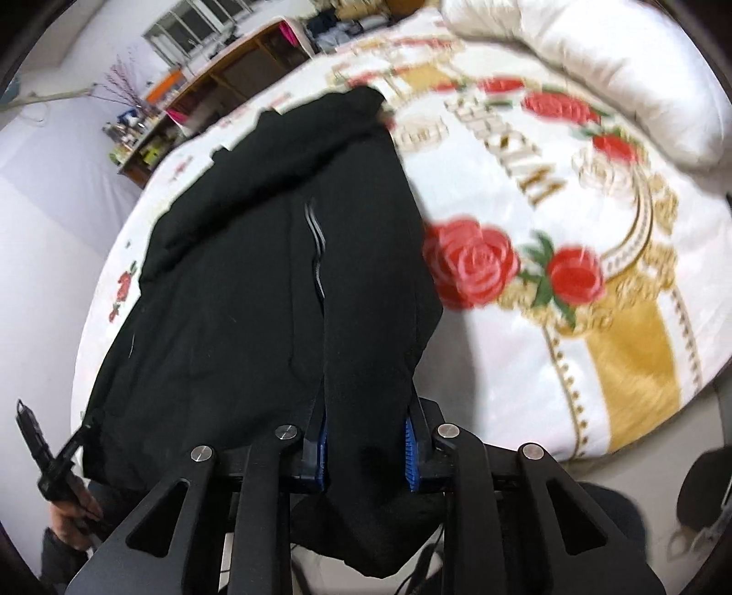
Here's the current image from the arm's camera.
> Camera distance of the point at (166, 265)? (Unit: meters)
0.405 m
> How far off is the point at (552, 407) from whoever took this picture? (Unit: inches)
5.8 in
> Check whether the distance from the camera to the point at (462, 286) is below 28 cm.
yes
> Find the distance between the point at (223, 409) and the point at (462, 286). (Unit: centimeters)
22.2 cm
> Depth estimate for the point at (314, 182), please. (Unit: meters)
0.309 m
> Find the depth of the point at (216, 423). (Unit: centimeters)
20.2 cm
